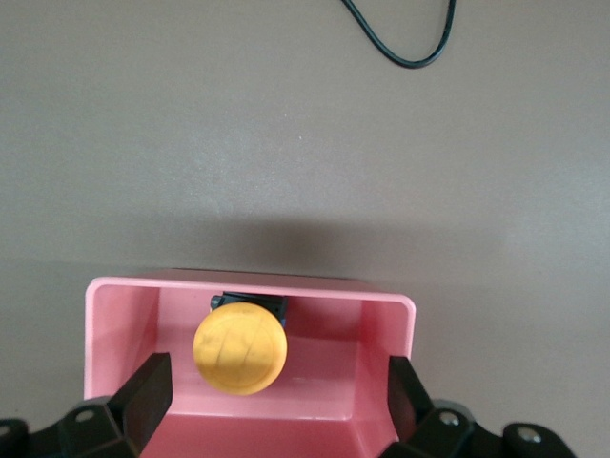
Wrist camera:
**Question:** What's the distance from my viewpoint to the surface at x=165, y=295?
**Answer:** 22.7 cm

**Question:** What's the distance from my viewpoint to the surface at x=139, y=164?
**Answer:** 22.3 cm

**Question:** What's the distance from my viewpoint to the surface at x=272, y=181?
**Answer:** 22.9 cm

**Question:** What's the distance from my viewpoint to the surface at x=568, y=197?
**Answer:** 24.4 cm

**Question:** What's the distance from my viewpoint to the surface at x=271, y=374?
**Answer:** 15.2 cm

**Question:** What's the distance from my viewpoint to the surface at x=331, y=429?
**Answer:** 23.3 cm

